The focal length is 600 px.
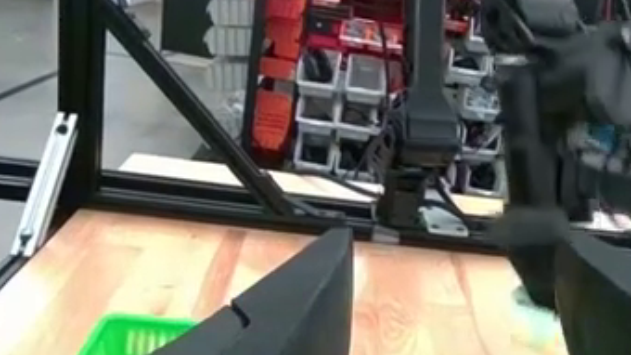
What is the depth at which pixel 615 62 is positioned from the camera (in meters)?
0.41

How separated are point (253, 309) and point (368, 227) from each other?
631 mm

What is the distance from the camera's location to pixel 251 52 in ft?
8.81

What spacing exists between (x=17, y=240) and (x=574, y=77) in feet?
1.72

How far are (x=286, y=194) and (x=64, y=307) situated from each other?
0.26m

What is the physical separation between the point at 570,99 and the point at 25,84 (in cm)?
381.4

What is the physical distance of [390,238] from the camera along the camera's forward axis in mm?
698

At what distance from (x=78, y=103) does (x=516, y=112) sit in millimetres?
446

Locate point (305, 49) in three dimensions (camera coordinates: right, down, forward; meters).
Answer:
(-0.032, -0.513, 2.412)

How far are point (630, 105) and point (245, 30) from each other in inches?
95.06

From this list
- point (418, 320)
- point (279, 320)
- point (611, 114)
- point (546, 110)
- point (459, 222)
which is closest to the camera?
point (279, 320)

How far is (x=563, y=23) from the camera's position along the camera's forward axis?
44.7 centimetres

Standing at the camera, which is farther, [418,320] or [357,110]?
[357,110]

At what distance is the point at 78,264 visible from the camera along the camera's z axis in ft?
1.96

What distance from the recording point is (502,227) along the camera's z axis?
0.46 meters

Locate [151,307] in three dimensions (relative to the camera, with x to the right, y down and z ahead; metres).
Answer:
(-0.138, 0.111, 0.545)

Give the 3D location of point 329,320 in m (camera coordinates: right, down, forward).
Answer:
(0.002, 0.020, 0.084)

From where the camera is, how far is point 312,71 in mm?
2336

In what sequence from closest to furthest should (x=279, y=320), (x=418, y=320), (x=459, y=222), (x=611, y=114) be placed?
(x=279, y=320) → (x=611, y=114) → (x=418, y=320) → (x=459, y=222)

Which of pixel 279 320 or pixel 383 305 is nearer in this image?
pixel 279 320

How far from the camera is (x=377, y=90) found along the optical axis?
2284mm

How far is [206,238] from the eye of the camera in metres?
0.67

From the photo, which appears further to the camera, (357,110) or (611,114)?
(357,110)
